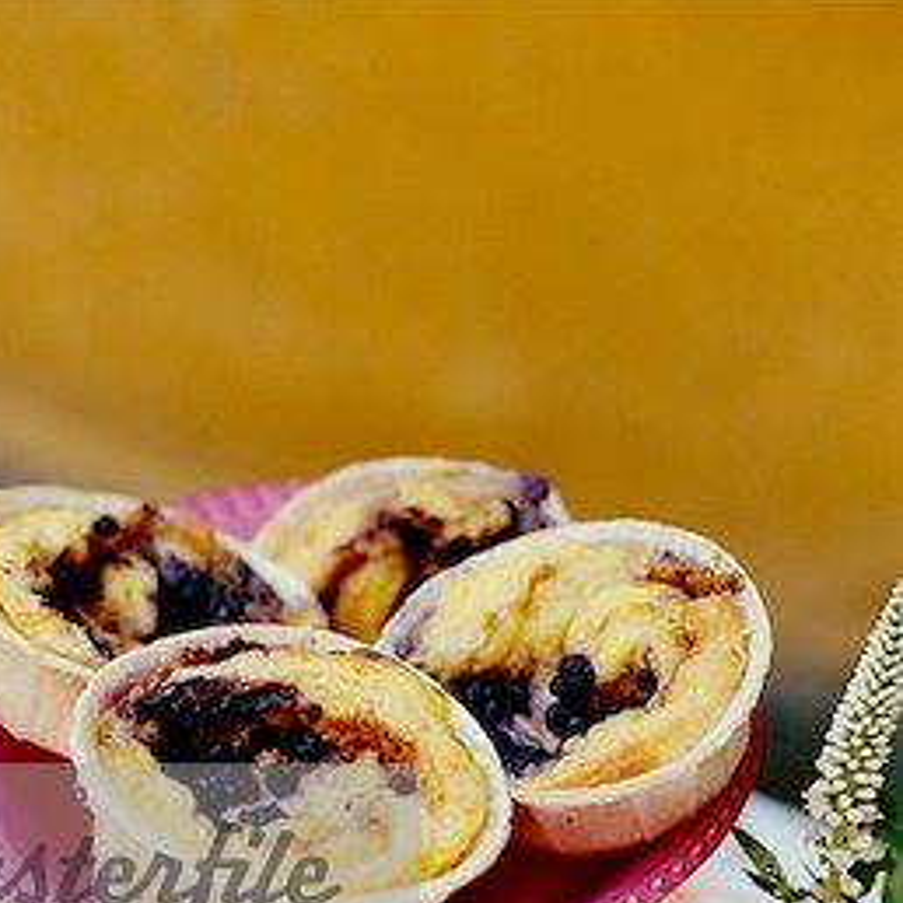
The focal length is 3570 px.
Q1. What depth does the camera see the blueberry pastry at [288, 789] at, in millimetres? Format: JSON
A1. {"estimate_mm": 818}

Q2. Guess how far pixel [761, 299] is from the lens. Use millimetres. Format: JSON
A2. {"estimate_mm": 1074}

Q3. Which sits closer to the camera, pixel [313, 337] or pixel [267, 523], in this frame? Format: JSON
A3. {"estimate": "pixel [267, 523]"}

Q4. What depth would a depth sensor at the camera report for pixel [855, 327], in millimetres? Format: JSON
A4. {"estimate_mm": 1055}

